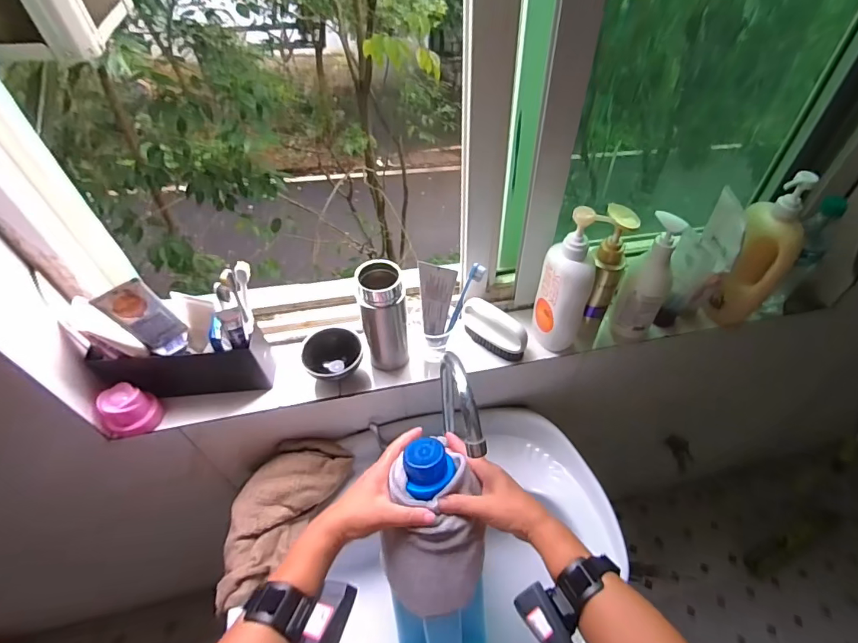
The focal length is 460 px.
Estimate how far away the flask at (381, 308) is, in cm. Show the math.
Edges: (378, 259), (386, 372)
Real size ~ 16.2 cm
Size in the image = sqrt((386 - 378)**2 + (372 - 259)**2) = 113 px
Depth = focal length * real size / size in the image = 460 * 16.2 / 113 = 65.9 cm
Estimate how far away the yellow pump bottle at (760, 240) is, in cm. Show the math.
Edges: (799, 171), (732, 325)
Real size ~ 26.5 cm
Size in the image = sqrt((799 - 732)**2 + (325 - 171)**2) = 168 px
Depth = focal length * real size / size in the image = 460 * 26.5 / 168 = 72.6 cm
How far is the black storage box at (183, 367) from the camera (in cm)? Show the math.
Edges: (100, 381), (273, 357)
Real size ~ 23.6 cm
Size in the image = sqrt((273 - 100)**2 + (381 - 357)**2) = 175 px
Depth = focal length * real size / size in the image = 460 * 23.6 / 175 = 62.0 cm
